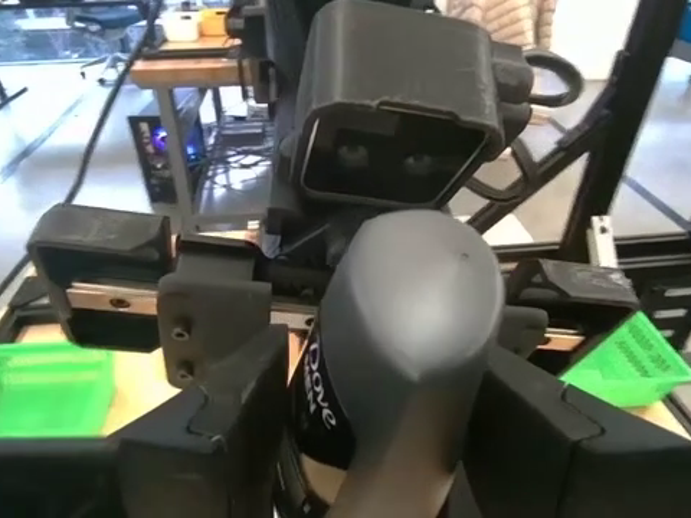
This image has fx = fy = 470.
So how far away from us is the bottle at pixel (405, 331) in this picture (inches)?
2.8in
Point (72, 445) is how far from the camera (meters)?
0.033m
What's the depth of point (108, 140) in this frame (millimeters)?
3229mm
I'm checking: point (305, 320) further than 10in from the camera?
nope
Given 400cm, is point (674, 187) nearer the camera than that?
yep
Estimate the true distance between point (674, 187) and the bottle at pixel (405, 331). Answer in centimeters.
313.2cm
